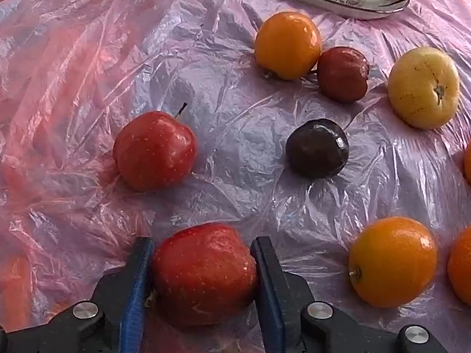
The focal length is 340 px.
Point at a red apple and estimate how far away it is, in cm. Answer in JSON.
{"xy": [202, 276], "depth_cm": 9.2}
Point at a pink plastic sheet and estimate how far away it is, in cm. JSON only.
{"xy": [33, 98], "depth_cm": 14.4}
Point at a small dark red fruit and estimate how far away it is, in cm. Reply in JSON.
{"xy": [343, 74], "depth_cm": 17.2}
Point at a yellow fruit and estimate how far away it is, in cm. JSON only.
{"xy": [424, 87], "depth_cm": 16.1}
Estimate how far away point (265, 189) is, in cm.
13.9
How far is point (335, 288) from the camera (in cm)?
11.8
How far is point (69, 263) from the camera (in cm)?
10.8
